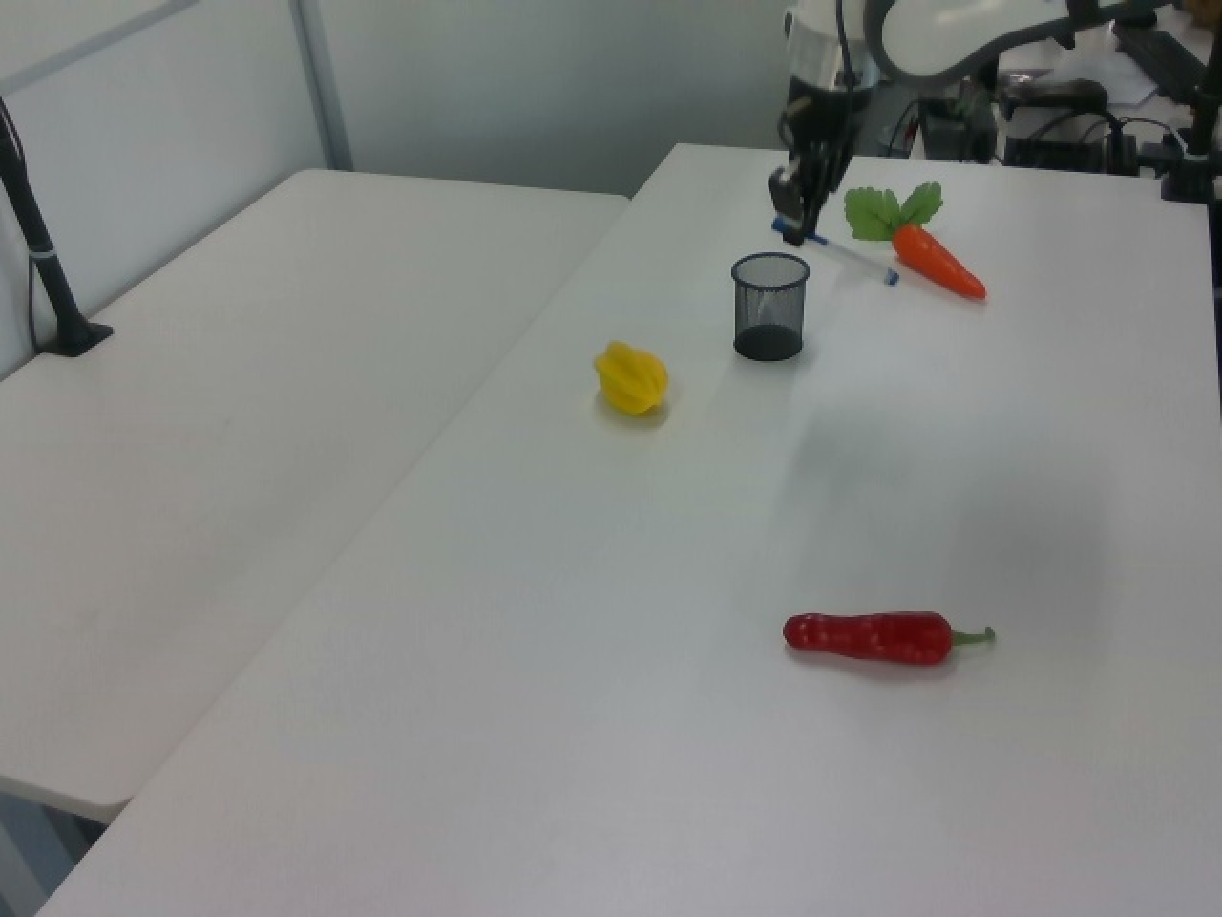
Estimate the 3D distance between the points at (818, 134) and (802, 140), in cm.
1.6
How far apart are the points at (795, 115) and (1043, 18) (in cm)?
26.4
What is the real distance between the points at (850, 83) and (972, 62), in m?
0.146
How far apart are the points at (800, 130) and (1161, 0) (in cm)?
33.0
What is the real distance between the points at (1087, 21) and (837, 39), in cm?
21.9
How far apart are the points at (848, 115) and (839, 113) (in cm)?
1.0
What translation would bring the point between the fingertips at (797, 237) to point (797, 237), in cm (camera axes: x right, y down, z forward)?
-0.3, 0.4, -2.0
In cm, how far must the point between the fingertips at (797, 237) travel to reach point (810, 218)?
2.4
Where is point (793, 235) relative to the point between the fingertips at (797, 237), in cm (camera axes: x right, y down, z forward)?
-0.8, 0.3, -2.6
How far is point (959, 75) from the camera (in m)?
0.909
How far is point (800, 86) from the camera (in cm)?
106.2
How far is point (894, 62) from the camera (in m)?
0.910
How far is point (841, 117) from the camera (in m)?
1.062
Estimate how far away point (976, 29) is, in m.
0.874
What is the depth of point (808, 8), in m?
1.009
